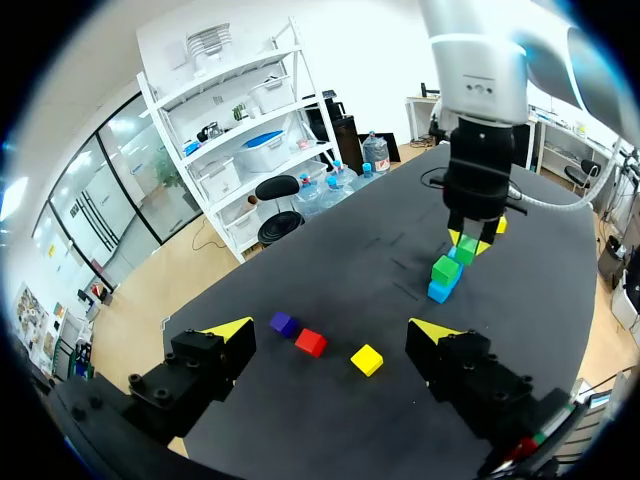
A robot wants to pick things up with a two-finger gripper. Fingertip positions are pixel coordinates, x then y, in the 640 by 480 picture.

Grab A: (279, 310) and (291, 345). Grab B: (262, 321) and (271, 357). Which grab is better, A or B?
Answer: A

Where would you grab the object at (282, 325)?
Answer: [[279, 311], [291, 345]]

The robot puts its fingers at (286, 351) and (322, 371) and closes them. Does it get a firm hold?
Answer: No

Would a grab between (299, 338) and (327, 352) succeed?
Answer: Yes

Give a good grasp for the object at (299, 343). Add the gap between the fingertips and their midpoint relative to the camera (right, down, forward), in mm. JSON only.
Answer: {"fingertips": [[295, 337], [331, 354]], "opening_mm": 67, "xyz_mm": [-26, 152, 288]}

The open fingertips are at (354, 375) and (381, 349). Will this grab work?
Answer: Yes

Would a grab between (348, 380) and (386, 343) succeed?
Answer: Yes

